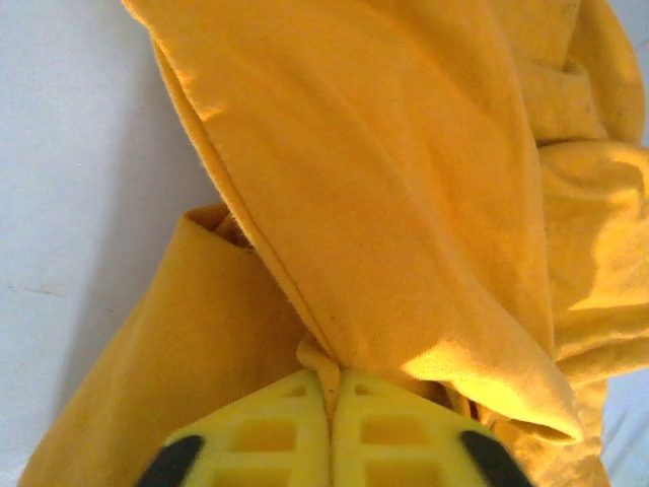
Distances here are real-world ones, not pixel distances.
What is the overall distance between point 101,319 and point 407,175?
0.100 metres

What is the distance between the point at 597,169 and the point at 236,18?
0.159 meters

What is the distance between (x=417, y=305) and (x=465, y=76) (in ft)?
0.267

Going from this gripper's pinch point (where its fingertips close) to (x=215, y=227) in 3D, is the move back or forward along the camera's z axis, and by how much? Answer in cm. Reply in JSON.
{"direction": "forward", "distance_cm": 2.9}

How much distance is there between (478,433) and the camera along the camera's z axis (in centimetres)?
6.3

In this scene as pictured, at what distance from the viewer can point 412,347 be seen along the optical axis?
0.098 meters

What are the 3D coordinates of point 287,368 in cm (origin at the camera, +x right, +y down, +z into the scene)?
(-1.1, 3.5, 11.2)

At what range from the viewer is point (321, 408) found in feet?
0.237

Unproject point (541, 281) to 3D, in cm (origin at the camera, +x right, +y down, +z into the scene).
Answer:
(8.3, 1.5, 15.3)

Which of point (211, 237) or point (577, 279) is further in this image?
point (577, 279)

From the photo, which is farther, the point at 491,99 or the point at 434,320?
the point at 491,99

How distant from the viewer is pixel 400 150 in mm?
118

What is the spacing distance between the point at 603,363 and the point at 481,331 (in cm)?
14.9

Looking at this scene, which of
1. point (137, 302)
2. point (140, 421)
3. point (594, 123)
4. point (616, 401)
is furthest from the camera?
point (616, 401)

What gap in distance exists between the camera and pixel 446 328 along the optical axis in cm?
10.1

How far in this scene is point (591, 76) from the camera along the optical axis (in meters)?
0.177

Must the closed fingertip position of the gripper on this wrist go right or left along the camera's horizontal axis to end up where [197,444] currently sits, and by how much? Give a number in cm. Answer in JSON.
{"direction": "left", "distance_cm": 2.1}

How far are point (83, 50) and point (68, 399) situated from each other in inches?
3.90

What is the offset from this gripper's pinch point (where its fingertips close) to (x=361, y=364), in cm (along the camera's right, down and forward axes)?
(0.7, -0.6, 0.1)

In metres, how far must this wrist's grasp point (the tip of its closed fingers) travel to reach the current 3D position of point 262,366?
0.025

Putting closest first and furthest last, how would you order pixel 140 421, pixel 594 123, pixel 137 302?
1. pixel 140 421
2. pixel 137 302
3. pixel 594 123

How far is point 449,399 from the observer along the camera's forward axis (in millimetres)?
124

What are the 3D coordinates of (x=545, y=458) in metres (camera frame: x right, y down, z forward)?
(0.097, 0.095, 0.174)

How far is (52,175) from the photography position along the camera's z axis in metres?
0.108

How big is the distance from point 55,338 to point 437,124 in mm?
134

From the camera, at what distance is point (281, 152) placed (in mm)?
96
